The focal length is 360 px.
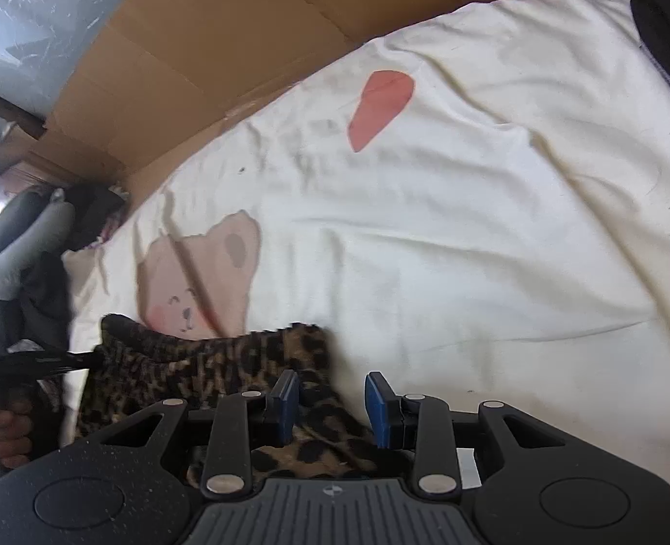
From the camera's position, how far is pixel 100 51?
1.053ft

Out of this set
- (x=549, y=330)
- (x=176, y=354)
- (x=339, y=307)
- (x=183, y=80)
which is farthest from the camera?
(x=183, y=80)

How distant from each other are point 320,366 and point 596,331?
0.147m

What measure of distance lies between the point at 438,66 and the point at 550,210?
0.474 ft

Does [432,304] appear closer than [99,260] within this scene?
Yes

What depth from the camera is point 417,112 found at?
0.226 m

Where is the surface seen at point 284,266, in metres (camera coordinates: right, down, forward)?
(-0.036, -0.004, 0.254)

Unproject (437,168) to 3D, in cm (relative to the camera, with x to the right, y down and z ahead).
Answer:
(6.2, -6.3, 20.5)

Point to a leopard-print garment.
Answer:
[222, 358]

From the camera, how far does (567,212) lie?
14.7 centimetres

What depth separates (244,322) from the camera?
260mm

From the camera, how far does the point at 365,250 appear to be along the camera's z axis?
0.218m

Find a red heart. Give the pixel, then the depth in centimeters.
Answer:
[380, 108], 24.9 centimeters

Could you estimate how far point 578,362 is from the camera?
126 mm

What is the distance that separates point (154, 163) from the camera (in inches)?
21.83

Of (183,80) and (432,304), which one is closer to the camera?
(432,304)

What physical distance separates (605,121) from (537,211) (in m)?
0.076

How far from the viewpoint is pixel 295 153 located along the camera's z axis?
0.291 m

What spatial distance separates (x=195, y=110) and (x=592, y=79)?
465 millimetres
